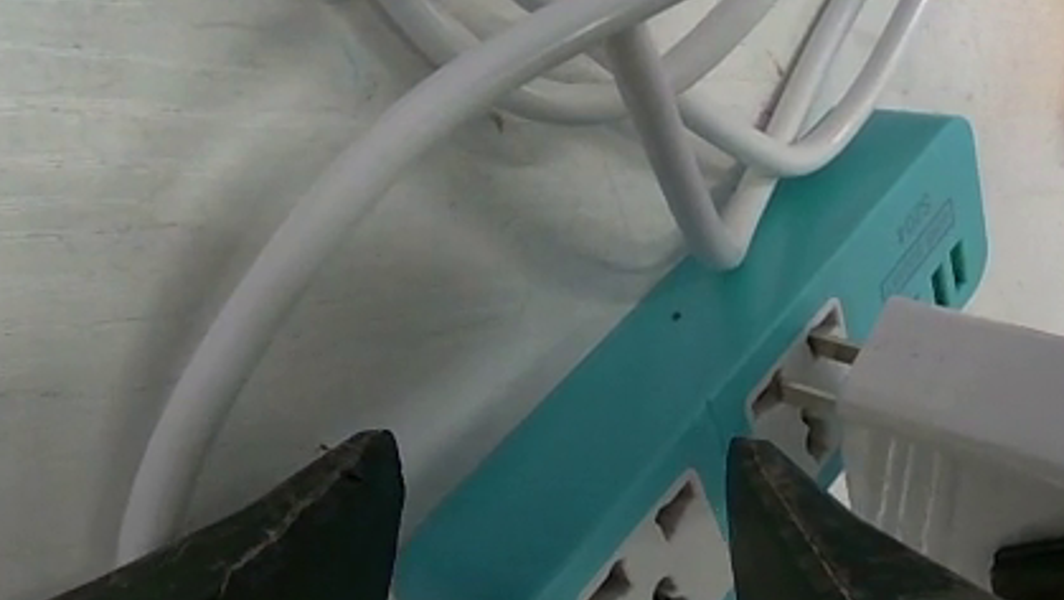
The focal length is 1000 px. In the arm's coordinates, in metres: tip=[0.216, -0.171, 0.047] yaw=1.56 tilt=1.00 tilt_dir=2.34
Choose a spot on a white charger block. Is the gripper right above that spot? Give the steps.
White charger block: pixel (989, 433)
Going straight down, the gripper lands at: (430, 416)
Error right in the image ≈ 0.054 m
Error up in the image ≈ 0.001 m
Image right, in the arm's axes = (cos(yaw), sin(yaw)) = (cos(1.56), sin(1.56)) = (0.011, 1.000)
Image up, in the arm's axes = (-sin(yaw), cos(yaw)) = (-1.000, 0.011)
Move = error right × image right + error up × image up = 0.054 × (0.011, 1.000) + 0.001 × (-1.000, 0.011) = (0.000, 0.054) m
Target = tip + move = (0.216, -0.171) + (0.000, 0.054) = (0.216, -0.117) m
Distance to move = √(0.000² + 0.054²) = 0.054 m
Lined up (within 0.02 m)? 0.054 ≥ 0.02, so no
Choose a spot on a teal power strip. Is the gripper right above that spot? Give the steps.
Teal power strip: pixel (572, 573)
Going straight down, the gripper lands at: (430, 416)
Error right in the image ≈ 0.004 m
Error up in the image ≈ -0.020 m
Image right, in the arm's axes = (cos(yaw), sin(yaw)) = (cos(1.56), sin(1.56)) = (0.011, 1.000)
Image up, in the arm's axes = (-sin(yaw), cos(yaw)) = (-1.000, 0.011)
Move = error right × image right + error up × image up = 0.004 × (0.011, 1.000) + (-0.020) × (-1.000, 0.011) = (0.020, 0.004) m
Target = tip + move = (0.216, -0.171) + (0.020, 0.004) = (0.236, -0.167) m
Distance to move = √(0.020² + 0.004²) = 0.02040 m
Lined up (within 0.02 m)? 0.02040 ≥ 0.02, so no
